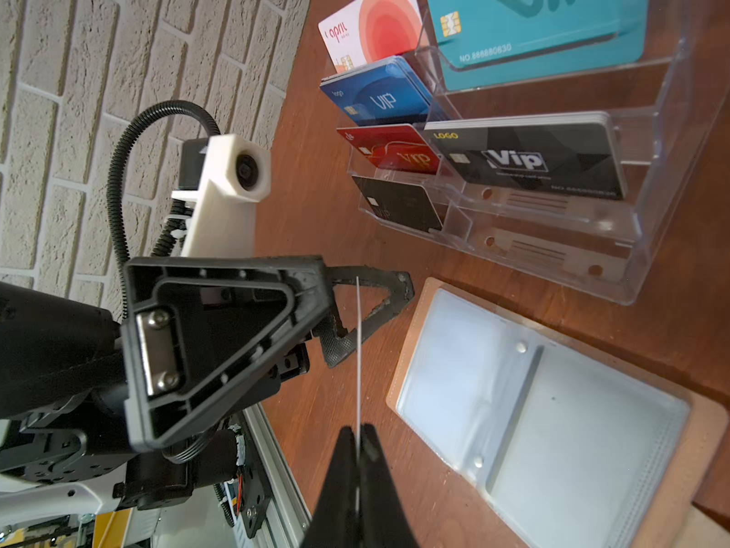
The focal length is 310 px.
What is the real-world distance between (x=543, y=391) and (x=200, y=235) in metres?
0.203

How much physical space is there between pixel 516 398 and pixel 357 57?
0.744 feet

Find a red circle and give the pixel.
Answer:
(363,33)

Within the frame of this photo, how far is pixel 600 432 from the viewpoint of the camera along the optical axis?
0.147 metres

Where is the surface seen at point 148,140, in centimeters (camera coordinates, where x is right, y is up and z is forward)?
(-37.6, 21.7, 51.6)

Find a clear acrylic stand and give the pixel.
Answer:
(647, 247)

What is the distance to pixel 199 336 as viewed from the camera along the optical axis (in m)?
0.118

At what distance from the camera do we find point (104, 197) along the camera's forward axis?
507 mm

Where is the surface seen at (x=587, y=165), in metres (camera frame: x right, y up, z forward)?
(0.093, 0.043, 0.130)

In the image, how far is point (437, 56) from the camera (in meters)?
0.162

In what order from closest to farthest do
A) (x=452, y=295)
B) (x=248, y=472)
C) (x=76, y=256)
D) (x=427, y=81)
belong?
(x=427, y=81) < (x=452, y=295) < (x=248, y=472) < (x=76, y=256)

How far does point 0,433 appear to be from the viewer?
18.3 centimetres

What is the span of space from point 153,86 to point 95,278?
33.1cm

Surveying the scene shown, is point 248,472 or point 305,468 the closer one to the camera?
point 305,468

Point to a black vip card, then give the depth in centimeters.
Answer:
[529, 156], 14.6 centimeters

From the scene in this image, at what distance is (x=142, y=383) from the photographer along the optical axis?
10.5cm

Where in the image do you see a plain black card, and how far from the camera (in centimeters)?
(401, 203), 24.2 centimeters

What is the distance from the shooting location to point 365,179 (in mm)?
252

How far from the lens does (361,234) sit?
32.6 centimetres

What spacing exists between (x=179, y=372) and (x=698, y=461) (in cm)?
20.7

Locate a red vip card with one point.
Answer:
(401, 152)

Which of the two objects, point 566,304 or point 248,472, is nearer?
point 566,304

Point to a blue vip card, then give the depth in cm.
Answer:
[382, 97], 20.1 cm
